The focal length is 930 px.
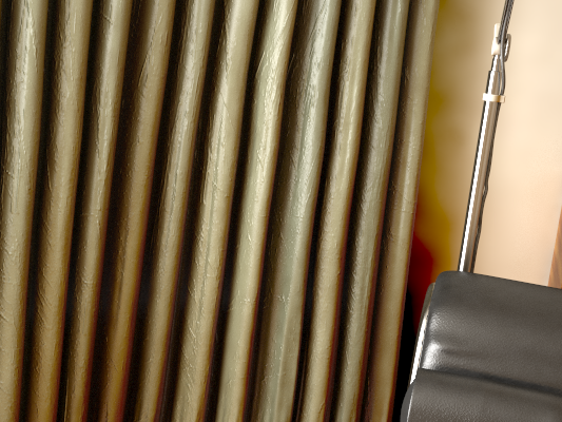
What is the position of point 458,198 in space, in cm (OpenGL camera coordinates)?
(47, 3, -247)

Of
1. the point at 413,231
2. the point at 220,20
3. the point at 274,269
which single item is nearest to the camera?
the point at 220,20

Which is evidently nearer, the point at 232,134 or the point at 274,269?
the point at 232,134

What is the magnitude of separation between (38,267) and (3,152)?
0.83ft

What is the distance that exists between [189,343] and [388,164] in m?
0.63

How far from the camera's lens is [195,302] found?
2.13 metres

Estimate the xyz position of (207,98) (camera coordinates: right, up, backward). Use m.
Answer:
(-0.16, 0.25, -2.06)

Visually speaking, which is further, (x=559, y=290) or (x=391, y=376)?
(x=391, y=376)

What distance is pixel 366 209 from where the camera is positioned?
2.21 meters

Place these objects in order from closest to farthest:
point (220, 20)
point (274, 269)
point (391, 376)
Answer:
1. point (220, 20)
2. point (274, 269)
3. point (391, 376)

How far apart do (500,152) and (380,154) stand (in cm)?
41

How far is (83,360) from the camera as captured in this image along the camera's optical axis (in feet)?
6.45

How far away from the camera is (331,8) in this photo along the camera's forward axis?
205 cm

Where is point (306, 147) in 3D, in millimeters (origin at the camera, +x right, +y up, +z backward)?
(57, 145, -2111)

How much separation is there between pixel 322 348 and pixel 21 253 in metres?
0.78

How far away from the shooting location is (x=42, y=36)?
172cm

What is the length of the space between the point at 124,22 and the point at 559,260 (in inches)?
44.3

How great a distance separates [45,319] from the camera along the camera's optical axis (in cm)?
188

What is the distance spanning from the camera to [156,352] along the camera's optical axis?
6.91ft

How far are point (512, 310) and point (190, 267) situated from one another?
85 cm

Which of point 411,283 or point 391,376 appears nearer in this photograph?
point 391,376

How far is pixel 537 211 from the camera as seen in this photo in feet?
7.97

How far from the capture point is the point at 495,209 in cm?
245
